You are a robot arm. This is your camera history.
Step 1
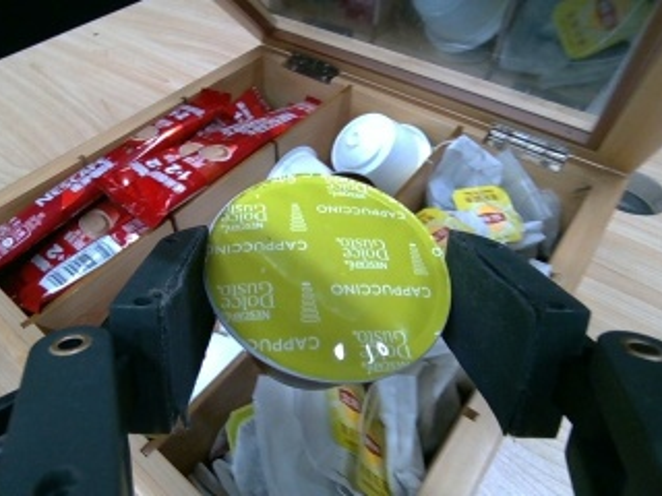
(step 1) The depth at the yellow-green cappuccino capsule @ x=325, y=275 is 8cm.
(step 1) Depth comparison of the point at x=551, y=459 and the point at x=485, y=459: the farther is the point at x=551, y=459.
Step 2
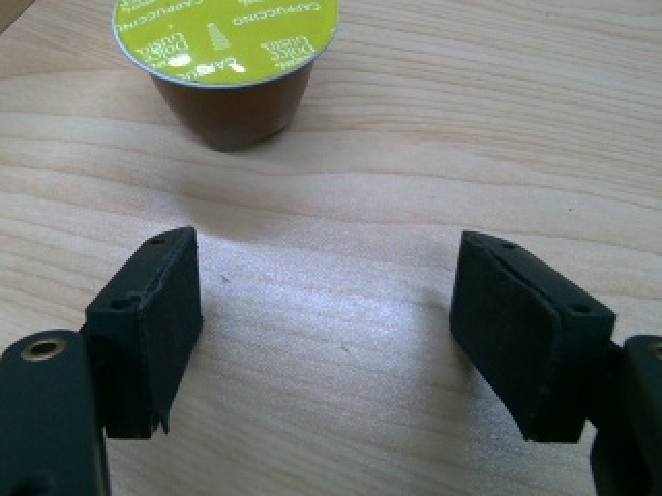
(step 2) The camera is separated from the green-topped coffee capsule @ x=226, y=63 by 10cm.
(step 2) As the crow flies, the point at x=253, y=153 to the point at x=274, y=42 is 4cm.
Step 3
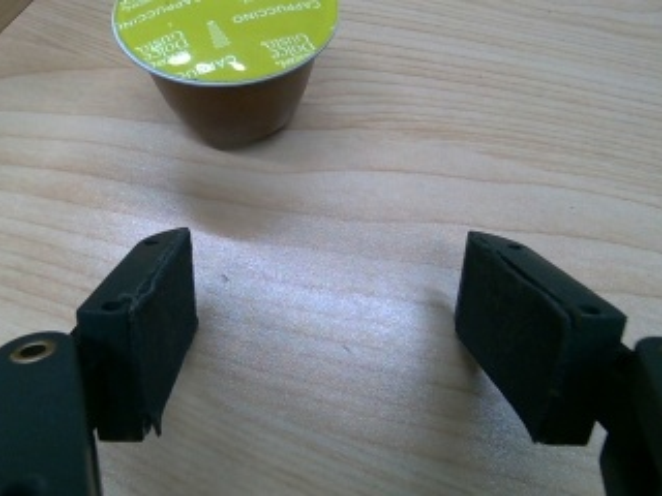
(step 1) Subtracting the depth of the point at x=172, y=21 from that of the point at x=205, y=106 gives -24cm.
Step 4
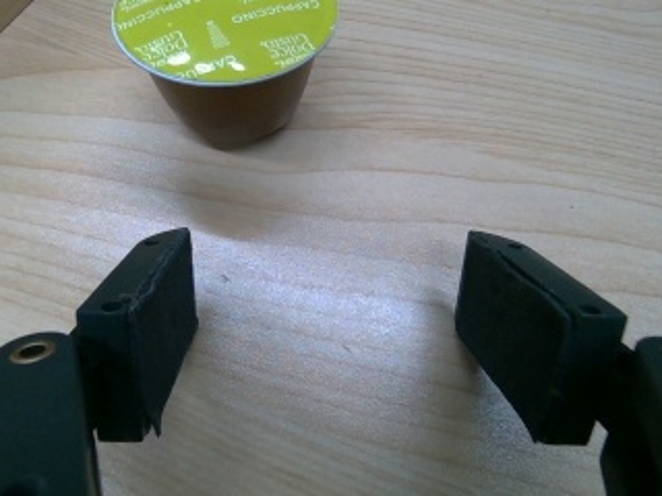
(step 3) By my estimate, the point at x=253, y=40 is 10cm from the camera.
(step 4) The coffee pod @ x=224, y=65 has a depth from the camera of 10cm.
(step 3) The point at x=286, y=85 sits 11cm from the camera.
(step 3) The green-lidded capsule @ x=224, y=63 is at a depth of 10cm.
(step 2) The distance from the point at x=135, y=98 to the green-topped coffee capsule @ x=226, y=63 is 6cm.
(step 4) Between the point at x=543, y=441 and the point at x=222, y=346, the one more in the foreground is the point at x=543, y=441.
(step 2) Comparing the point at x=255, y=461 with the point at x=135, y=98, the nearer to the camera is the point at x=255, y=461.
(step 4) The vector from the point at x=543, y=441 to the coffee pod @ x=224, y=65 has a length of 9cm.
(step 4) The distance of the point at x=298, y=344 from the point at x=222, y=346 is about 2cm.
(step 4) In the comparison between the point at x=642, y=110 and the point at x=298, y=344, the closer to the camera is the point at x=298, y=344.
